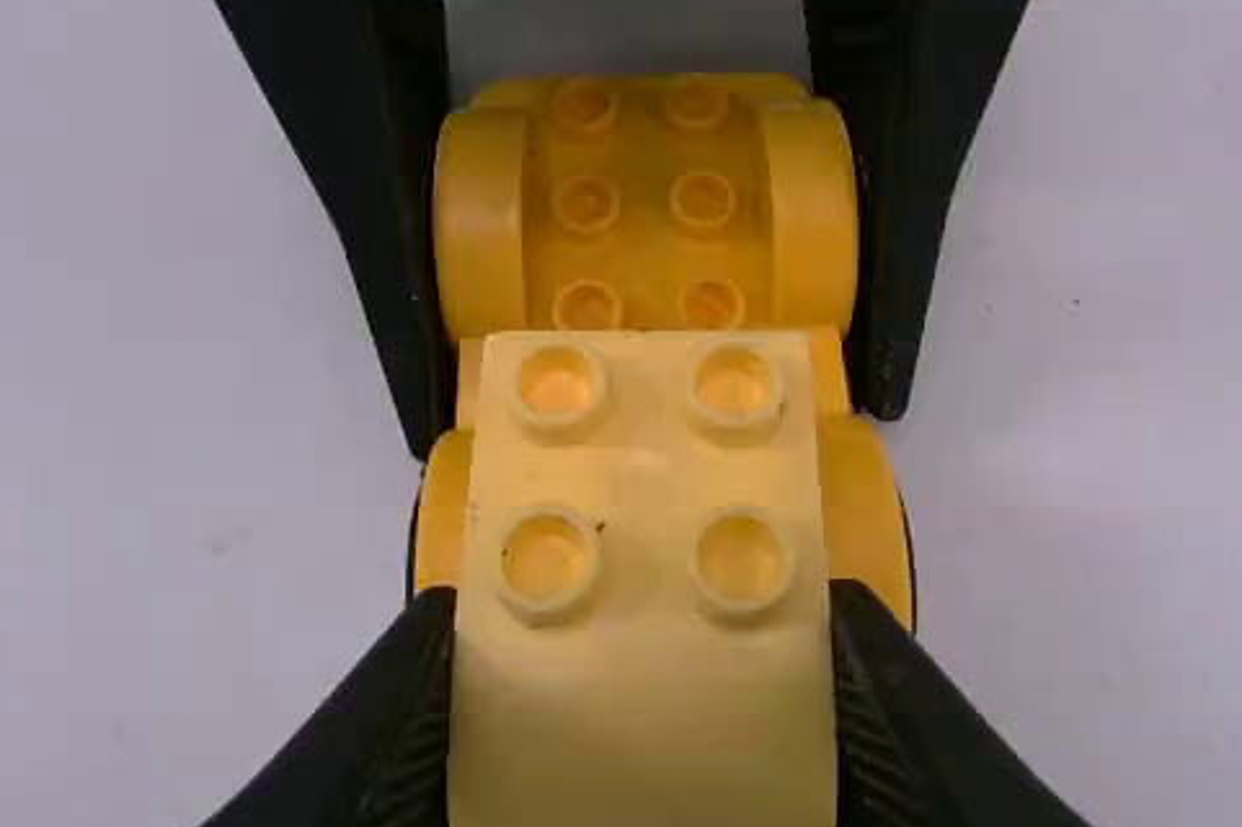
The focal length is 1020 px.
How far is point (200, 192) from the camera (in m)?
0.170
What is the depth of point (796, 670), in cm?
8.3
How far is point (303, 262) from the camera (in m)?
0.164
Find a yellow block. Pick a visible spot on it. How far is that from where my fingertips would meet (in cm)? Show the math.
Where the fingertips would meet: at (656, 642), depth ~ 9.5 cm
Yellow block: at (641, 704), depth ~ 8.2 cm
Forward = object depth - fingertip depth = 8.2 - 9.5 = -1.3 cm
Right of the fingertips ~ -0.1 cm
Down from the fingertips ~ 0.1 cm
Total distance = sqrt(forward**2 + right**2 + down**2) = sqrt((-1.3)**2 + (-0.1)**2 + 0.1**2) = 1.3 cm
